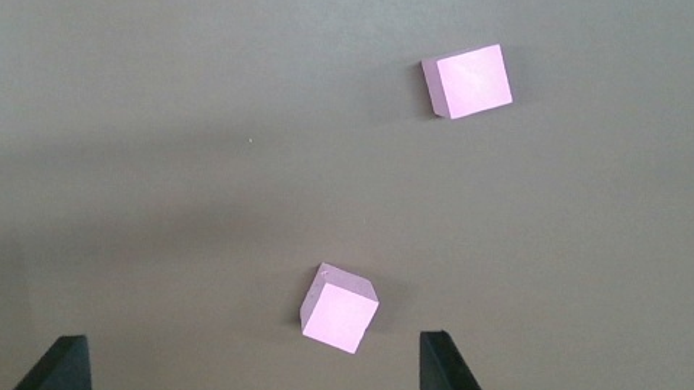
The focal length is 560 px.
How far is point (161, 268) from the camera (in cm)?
62.3
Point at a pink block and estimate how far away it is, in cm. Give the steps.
Pixel: (339, 306)
Opposite edges: (323, 342), (354, 274)
Span in pixels = sqrt((354 - 323)^2 + (342 - 274)^2) = 75 px
Real span: about 7.7 cm
Distance = focal length * real span / span in pixels = 560 * 7.7 / 75 = 57.5 cm
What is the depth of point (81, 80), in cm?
59.3
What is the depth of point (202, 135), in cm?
60.3
